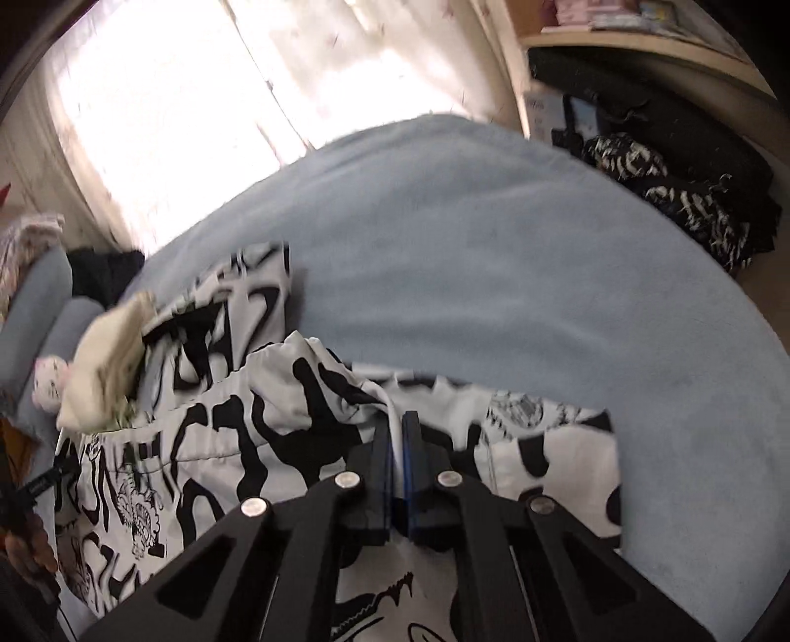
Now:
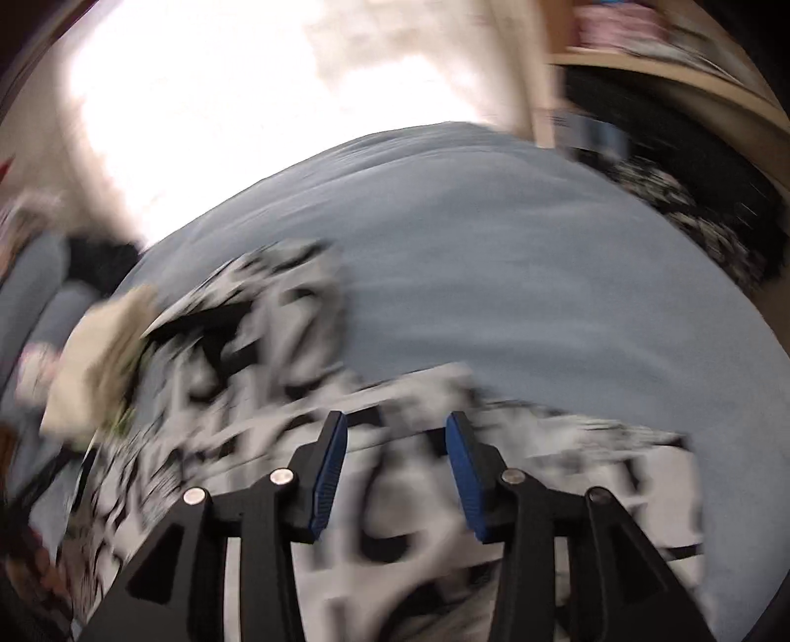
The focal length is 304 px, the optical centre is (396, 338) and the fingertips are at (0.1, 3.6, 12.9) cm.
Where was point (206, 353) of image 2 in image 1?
[185, 349]
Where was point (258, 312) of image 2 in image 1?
[229, 310]
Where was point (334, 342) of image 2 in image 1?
[280, 332]
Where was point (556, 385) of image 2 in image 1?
[473, 361]
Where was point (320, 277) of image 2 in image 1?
[276, 275]
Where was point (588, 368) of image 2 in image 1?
[511, 343]
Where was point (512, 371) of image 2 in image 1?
[432, 348]
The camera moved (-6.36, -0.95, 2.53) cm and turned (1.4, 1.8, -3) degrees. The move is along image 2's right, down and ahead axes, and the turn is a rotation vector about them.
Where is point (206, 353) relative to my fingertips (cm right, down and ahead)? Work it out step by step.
Match in image 1: (185, 349)
Lens distortion: too large to triangulate
Depth: about 28.7 cm
Right of the camera: about -21.0 cm
Down from the camera: about 1.6 cm
From the fingertips = (right, down, depth) - fingertips = (-21.0, 1.6, 28.7) - (0.1, 3.6, 12.9) = (-21.1, -2.0, 15.8) cm
Between the fingers? no
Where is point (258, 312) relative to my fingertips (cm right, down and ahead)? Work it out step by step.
Match in image 1: (229, 310)
Lens distortion: too large to triangulate
Depth: about 28.3 cm
Right of the camera: about -13.9 cm
Down from the camera: about -2.6 cm
From the fingertips = (right, down, depth) - fingertips = (-13.9, -2.6, 28.3) - (0.1, 3.6, 12.9) = (-14.0, -6.2, 15.4) cm
Between the fingers? no
